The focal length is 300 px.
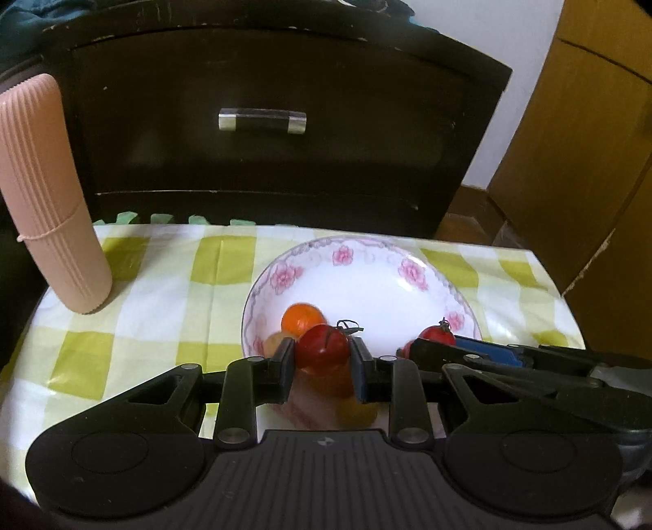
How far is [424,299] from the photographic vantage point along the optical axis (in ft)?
0.862

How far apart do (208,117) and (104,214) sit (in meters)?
0.204

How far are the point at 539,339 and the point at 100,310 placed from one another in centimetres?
42.5

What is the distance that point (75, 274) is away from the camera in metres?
0.170

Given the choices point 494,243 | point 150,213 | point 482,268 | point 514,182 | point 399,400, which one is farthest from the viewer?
point 494,243

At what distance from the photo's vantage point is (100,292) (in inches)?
7.95

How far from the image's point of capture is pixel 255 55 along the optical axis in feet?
0.764

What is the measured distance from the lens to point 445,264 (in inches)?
11.80

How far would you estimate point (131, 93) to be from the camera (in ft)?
0.751

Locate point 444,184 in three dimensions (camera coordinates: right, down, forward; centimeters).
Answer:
(16.3, -13.0, 38.7)

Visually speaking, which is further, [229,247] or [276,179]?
[276,179]

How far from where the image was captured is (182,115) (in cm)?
26.6

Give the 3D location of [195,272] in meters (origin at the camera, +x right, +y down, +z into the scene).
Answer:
(-0.116, -0.005, 0.252)

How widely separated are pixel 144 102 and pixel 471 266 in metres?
0.397

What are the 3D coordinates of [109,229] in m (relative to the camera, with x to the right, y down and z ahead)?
(-0.233, -0.053, 0.264)

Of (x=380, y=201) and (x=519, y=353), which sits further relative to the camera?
(x=380, y=201)

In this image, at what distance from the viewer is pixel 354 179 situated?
0.367 metres

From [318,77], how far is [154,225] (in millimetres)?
227

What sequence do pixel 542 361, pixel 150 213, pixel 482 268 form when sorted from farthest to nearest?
pixel 150 213 → pixel 482 268 → pixel 542 361

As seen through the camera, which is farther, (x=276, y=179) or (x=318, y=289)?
(x=276, y=179)

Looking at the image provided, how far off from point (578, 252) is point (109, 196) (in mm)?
934

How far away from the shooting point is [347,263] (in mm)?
270

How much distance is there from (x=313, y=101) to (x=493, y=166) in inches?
31.59
